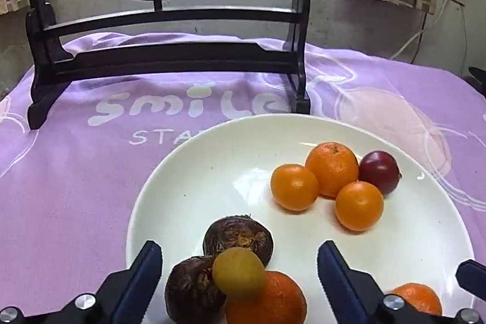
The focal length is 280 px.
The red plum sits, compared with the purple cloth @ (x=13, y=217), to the right in the photo.
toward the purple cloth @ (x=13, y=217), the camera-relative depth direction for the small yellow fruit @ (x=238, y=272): farther
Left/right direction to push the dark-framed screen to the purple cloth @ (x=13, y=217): left.
